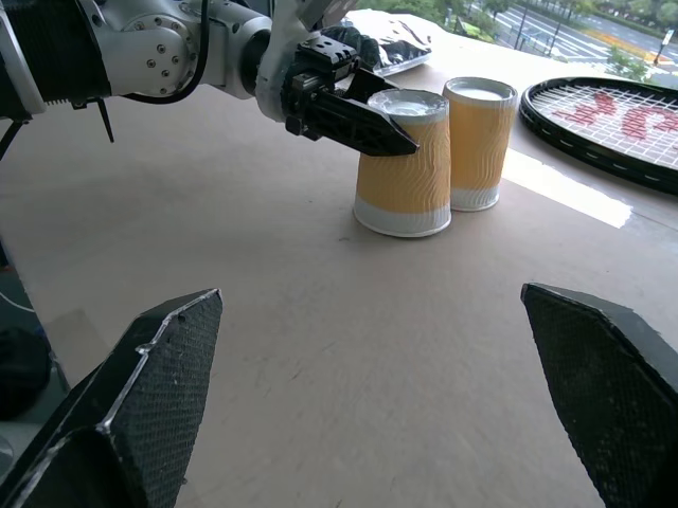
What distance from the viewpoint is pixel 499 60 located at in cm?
59.5

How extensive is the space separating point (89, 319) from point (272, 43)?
0.199m

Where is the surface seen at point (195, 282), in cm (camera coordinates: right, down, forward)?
(-8.7, 1.7, 26.0)

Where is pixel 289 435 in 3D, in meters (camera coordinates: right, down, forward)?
(-0.020, 0.081, 0.186)

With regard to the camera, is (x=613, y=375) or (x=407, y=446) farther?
(x=407, y=446)

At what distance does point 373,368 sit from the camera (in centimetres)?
21.3

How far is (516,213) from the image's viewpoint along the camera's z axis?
0.321 meters

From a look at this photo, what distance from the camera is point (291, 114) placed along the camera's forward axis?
26.9 centimetres

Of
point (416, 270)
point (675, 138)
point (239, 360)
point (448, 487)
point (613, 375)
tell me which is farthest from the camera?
point (675, 138)

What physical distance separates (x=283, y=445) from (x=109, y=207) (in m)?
0.235

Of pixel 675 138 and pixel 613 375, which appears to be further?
pixel 675 138

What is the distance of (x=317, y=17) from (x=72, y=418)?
263mm

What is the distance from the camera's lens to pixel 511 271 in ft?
0.880

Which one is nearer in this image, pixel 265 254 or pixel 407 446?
pixel 407 446

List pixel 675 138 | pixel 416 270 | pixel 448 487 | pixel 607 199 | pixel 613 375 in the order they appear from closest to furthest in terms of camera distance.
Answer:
pixel 613 375
pixel 448 487
pixel 416 270
pixel 607 199
pixel 675 138

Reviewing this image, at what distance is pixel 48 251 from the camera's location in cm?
27.8

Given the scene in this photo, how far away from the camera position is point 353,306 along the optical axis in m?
0.246

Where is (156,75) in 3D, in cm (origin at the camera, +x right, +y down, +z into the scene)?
(-11.8, -11.8, 27.1)

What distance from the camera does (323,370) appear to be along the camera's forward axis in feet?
0.695

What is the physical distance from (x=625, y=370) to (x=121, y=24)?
0.978 ft

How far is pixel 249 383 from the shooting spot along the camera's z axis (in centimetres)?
20.6

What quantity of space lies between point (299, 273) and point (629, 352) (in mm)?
214

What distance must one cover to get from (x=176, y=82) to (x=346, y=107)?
123mm
